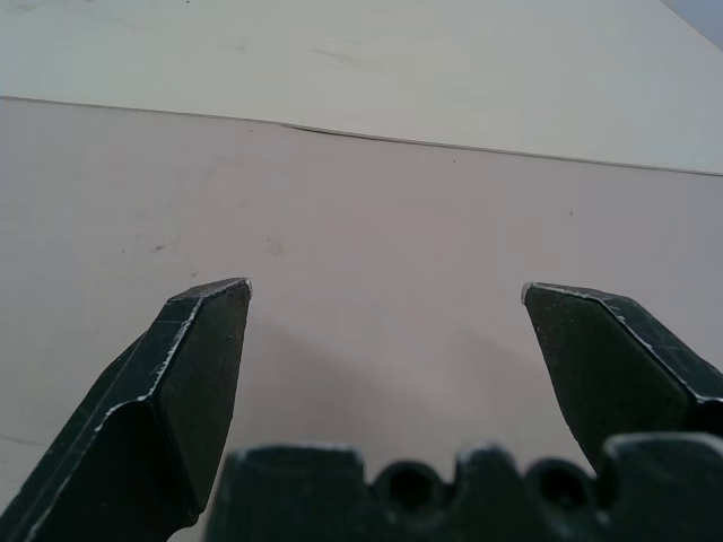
How far does the surface at (390, 346) lie from the point of view of this shot, in centimeters? No need to be exact. Reply in plain English. About 12 centimetres from the camera.
The surface at (426, 143) — depth, in centimeters? No need to be exact. Reply in plain English. 18 centimetres.
Say the depth of the surface at (641, 343). In centimeters, please. No need to be exact. Reply in plain English. It's 6 centimetres away.
Using depth, how far is the surface at (209, 172) from the surface at (426, 143), in centimeters? No need to be exact. Reply in plain English. Somewhere around 9 centimetres.
What distance separates the surface at (641, 343) from the surface at (461, 178), in centimeters? No need to be exact. Reply in plain English. ~11 centimetres
Tell me how far into the scene the surface at (461, 178) sits, measured from the camera. In centimeters, please. No need to be exact. Reply in plain English. Roughly 17 centimetres.
Could you estimate how far the surface at (209, 172) is from the camera, in centimeters? No need to be exact. Reply in plain English. Approximately 16 centimetres.
Give me the direct distance from the surface at (197, 304) to the surface at (496, 154). In centimeters, please. No need to be exact. Reply in plain English. 14 centimetres or so.
